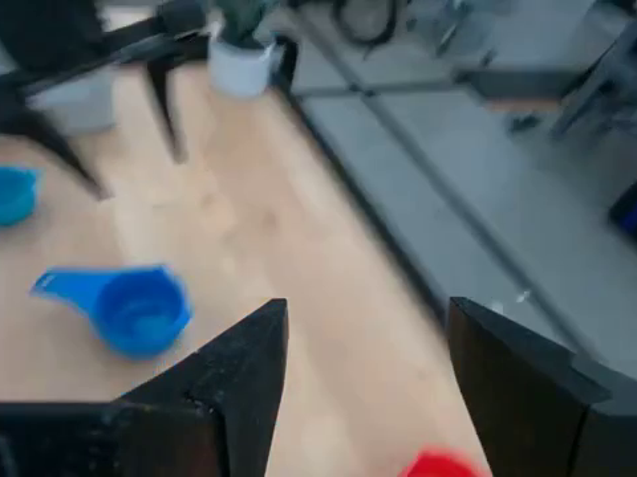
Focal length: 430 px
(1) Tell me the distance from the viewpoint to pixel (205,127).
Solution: 0.63 m
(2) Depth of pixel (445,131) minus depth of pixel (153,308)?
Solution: 1.99 m
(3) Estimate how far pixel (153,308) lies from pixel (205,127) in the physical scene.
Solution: 0.31 m
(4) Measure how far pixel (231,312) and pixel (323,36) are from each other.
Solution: 2.75 m
